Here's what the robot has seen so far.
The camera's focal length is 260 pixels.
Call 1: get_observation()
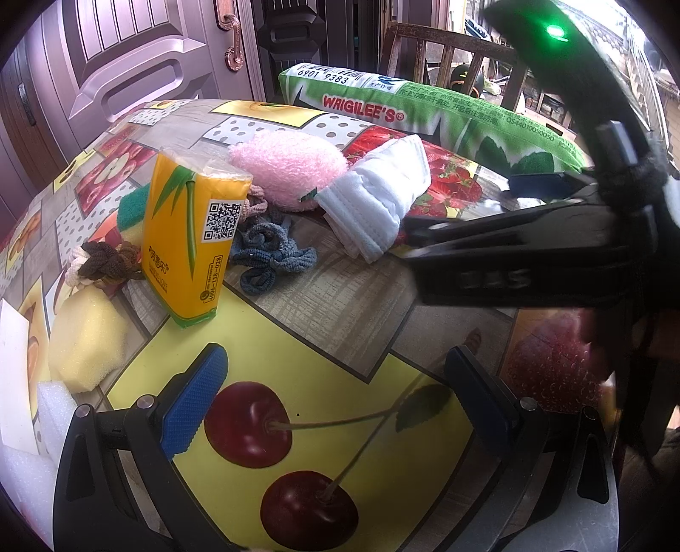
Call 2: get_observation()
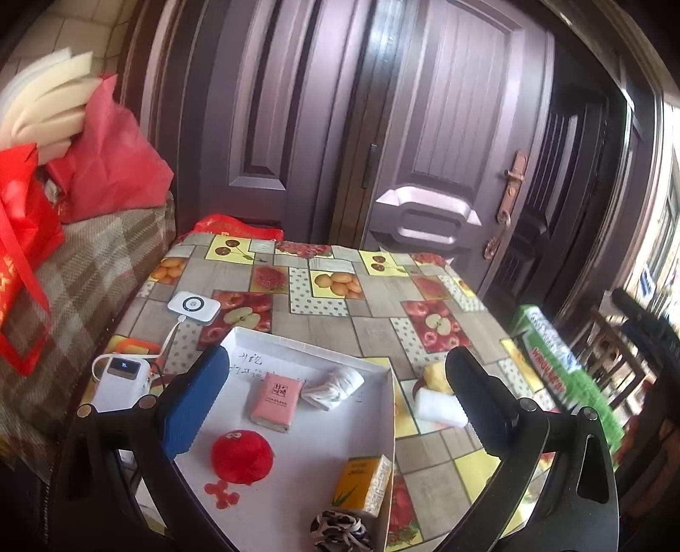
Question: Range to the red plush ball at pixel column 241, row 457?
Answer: 0.198 meters.

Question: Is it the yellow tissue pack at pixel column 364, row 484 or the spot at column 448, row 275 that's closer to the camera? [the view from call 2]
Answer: The yellow tissue pack at pixel column 364, row 484.

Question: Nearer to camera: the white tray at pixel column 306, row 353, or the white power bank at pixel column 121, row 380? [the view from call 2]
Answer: The white power bank.

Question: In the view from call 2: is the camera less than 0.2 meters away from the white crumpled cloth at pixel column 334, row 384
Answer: No.

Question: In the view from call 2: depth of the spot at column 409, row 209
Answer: 0.969 meters.

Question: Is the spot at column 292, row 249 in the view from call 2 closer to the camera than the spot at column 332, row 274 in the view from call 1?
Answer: No.

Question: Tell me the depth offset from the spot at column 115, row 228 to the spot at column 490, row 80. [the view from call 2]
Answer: 0.273 meters.

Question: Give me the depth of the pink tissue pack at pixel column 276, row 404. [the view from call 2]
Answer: 0.291 meters.

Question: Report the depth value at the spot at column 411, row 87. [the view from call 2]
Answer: 0.715 meters.

